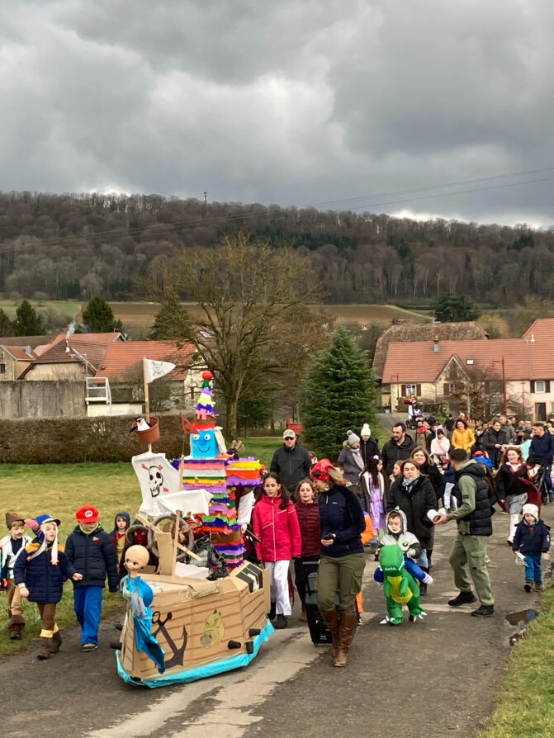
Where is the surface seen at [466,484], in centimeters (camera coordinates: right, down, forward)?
(231, 141, 1076)

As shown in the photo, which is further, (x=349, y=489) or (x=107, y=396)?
(x=107, y=396)

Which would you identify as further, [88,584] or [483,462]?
[483,462]

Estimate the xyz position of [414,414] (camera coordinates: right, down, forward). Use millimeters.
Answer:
(4416, 1480, 28416)

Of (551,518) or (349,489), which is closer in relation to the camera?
(349,489)

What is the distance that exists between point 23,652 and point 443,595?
18.2 feet

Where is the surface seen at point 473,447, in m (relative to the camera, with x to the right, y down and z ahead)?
(4.71, 1.87, 21.13)

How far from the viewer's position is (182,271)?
40.3m

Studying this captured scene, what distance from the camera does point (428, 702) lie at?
24.8 ft

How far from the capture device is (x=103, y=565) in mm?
9823

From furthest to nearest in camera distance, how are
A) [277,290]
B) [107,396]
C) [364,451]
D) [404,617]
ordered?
[107,396], [277,290], [364,451], [404,617]

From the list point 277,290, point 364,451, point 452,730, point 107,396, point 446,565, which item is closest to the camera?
point 452,730

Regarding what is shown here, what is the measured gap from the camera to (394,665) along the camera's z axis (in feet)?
28.5

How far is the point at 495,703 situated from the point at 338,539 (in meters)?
2.25

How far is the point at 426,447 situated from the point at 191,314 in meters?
19.0

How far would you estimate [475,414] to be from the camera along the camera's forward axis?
4696 centimetres

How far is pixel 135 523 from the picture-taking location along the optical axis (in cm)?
1027

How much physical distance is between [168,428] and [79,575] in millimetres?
27284

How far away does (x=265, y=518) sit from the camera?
10.5 m

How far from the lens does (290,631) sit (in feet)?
33.9

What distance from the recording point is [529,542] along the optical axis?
476 inches

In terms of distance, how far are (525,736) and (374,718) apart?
1239 millimetres

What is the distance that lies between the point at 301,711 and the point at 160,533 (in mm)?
2431
